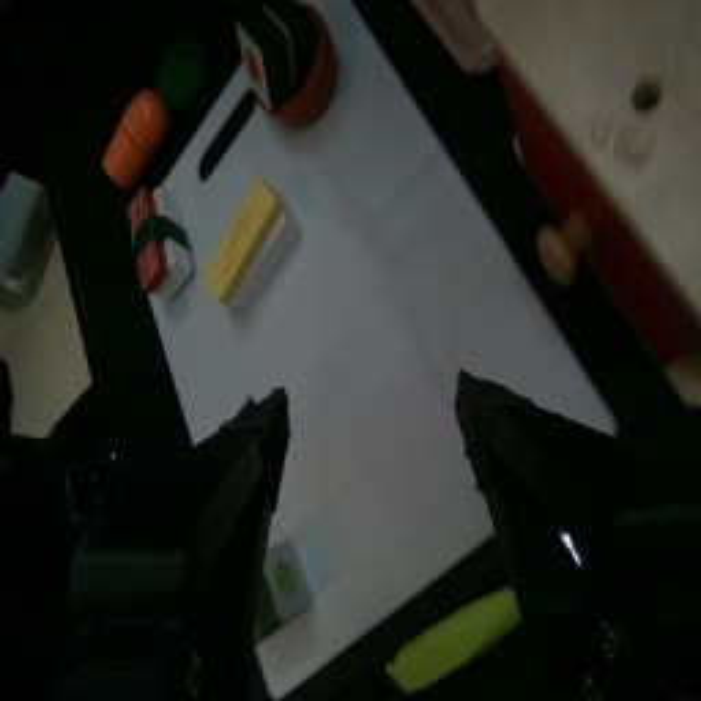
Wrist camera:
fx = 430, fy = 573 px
What's the camera's distance to pixel column 450, row 453 in m?
Answer:
roughly 0.254 m
Is pixel column 198, row 349 at less than 0.2 m from the camera?
Answer:
no
I want the one farther from the camera, pixel column 658, row 622 or pixel column 351, row 464.
Answer:
pixel column 351, row 464
depth of pixel column 154, row 176
Give it in m.
Answer:
roughly 0.428 m
Is pixel column 253, row 247 farther from the camera than pixel column 431, row 431?
Answer:
yes
What distance separates pixel column 253, row 247 from pixel column 658, row 622 in m?
Answer:
roughly 0.287 m
I'd like to know the distance between pixel column 351, row 464 and pixel column 154, row 176. Give it in m.
Answer:
roughly 0.307 m
